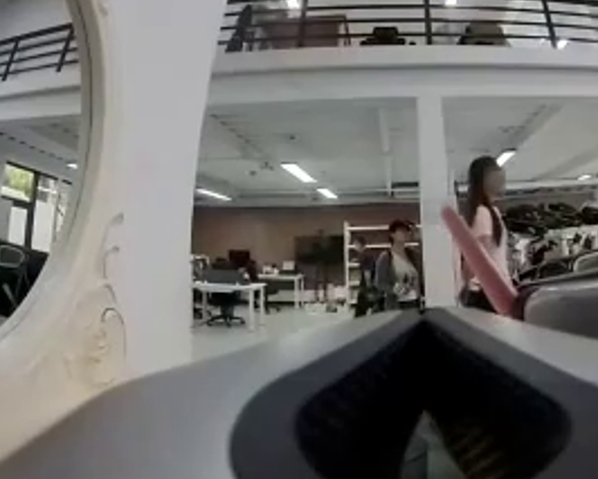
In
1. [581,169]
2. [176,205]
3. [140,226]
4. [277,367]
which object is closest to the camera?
[277,367]

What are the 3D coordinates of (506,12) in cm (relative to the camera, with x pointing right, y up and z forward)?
(203.3, 228.9, 247.7)

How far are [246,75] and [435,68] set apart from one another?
1714mm

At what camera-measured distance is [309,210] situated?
570.2 cm

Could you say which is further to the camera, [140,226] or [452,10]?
[452,10]

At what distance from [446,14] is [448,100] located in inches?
44.29

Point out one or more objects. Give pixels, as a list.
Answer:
- pink stick (475, 261)

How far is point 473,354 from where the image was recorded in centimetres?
8.5

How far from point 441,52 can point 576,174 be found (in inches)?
156.39

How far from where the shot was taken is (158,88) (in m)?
0.762

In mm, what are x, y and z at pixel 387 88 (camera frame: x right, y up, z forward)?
(702, 1250, 2568)

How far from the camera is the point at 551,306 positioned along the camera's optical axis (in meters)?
0.096

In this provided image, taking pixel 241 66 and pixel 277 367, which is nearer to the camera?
pixel 277 367

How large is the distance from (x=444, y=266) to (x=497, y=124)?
216.3 cm

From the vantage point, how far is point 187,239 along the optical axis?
38.22 inches

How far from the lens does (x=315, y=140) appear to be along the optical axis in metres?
4.050

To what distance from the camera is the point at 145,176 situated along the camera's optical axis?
761 mm

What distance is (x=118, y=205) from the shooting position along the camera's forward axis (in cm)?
68.1
